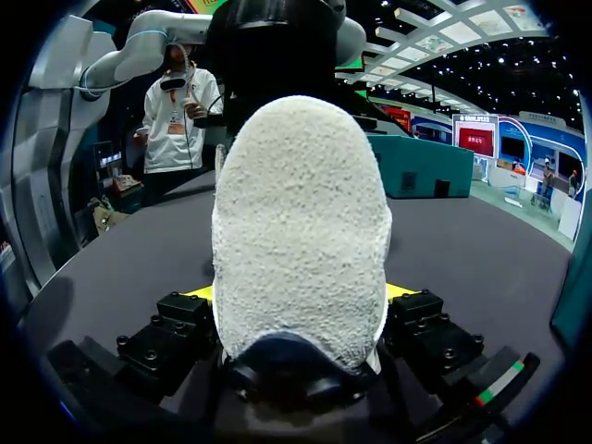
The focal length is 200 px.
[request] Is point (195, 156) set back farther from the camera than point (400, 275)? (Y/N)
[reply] Y
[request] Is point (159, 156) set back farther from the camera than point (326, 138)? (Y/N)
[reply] Y
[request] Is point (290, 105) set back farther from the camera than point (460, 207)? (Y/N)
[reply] N
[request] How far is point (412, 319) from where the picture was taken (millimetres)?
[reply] 61 mm
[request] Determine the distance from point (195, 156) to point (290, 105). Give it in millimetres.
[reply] 1064 mm
